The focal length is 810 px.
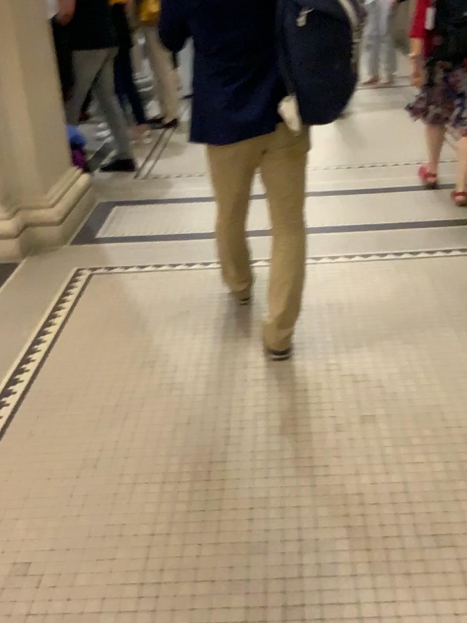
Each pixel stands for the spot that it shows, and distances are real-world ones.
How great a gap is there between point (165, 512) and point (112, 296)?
63.1 inches

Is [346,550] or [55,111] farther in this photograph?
[55,111]

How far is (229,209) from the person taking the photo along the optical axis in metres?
3.09

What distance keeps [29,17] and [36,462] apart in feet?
9.01

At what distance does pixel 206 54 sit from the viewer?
2740 mm

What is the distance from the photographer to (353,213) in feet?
14.8

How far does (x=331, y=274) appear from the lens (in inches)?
148

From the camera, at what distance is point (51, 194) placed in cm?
456

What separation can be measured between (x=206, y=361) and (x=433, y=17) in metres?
2.35

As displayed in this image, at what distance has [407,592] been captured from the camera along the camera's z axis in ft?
6.38

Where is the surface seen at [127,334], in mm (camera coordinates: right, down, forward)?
(-434, 94, 3331)

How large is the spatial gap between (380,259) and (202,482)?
1.85 m

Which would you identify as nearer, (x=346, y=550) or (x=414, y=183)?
(x=346, y=550)

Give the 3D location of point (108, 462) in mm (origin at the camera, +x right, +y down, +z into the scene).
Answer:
(-383, 464, 2521)

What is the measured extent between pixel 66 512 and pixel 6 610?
363 millimetres

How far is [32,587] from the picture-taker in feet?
6.78

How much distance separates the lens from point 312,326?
3.26 meters

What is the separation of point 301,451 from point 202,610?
67 centimetres

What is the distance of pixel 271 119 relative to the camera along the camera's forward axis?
9.17ft

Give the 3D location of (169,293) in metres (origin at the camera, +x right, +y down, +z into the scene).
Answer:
(-0.30, -0.09, 3.71)
